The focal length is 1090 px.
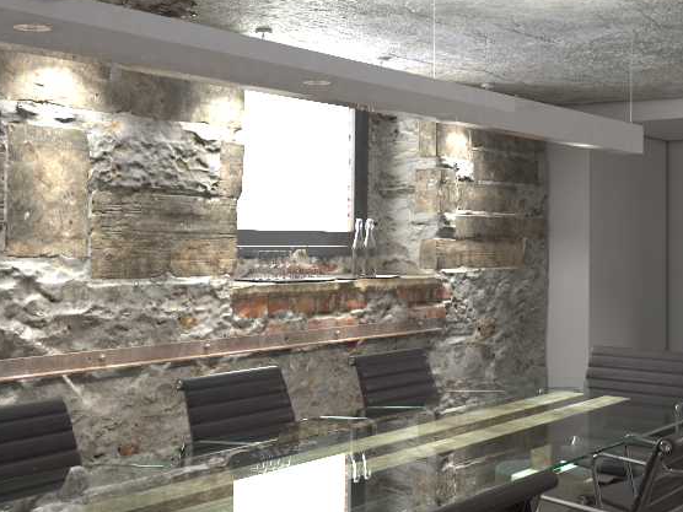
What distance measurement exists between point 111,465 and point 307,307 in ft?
7.92

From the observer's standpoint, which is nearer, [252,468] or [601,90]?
[252,468]

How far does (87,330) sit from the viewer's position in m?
4.06

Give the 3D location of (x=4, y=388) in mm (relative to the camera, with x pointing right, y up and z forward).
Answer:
(-1164, -457, 3775)

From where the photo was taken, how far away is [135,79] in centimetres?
421

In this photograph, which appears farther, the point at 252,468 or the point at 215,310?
the point at 215,310

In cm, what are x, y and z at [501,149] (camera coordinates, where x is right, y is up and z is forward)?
(97, 65, 659)

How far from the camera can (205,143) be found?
14.8ft

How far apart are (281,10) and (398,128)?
210cm

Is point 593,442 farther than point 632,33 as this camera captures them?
No

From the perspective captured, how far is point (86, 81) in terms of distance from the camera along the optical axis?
13.2 feet

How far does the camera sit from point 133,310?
4.22 m

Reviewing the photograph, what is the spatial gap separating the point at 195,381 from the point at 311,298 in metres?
1.71

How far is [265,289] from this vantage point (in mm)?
4822

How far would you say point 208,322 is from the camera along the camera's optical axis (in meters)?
4.56

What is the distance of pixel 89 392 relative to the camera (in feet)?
13.4

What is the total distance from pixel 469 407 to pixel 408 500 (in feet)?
4.46

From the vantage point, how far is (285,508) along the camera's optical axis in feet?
7.62

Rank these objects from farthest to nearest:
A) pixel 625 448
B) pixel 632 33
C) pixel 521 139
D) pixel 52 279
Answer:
1. pixel 521 139
2. pixel 632 33
3. pixel 52 279
4. pixel 625 448

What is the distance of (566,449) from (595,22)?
201cm

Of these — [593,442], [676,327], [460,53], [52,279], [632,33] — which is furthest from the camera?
[676,327]

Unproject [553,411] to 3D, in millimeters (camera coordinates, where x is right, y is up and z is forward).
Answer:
(703, -516, 3657)

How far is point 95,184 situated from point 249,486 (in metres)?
1.89
